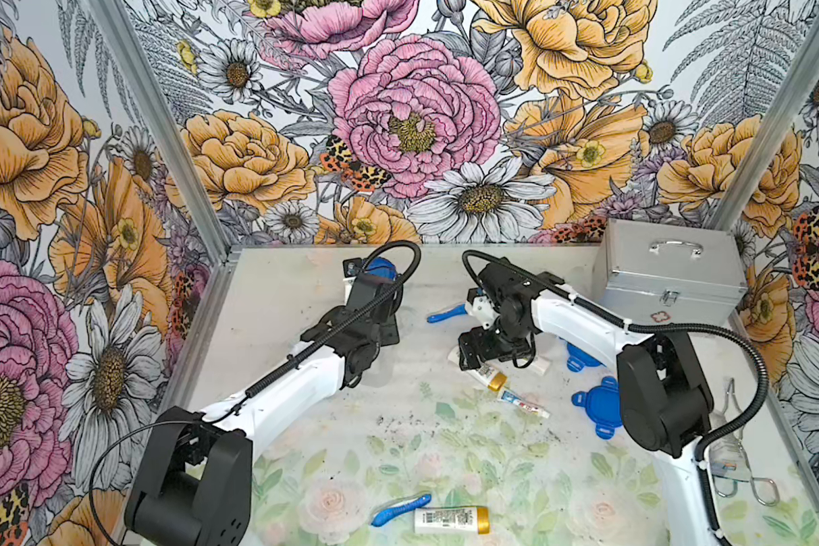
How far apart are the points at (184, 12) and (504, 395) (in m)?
0.871
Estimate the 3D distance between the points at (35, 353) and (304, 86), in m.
0.618
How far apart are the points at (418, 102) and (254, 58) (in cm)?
30.5
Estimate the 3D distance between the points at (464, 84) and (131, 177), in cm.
63.3
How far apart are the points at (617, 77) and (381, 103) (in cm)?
44.8
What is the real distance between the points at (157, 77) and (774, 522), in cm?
132.2
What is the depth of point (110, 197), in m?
0.865
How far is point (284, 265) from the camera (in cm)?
121.6
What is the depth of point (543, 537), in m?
0.824
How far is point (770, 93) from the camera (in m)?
0.980
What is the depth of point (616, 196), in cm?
116.4
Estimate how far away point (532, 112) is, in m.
1.013
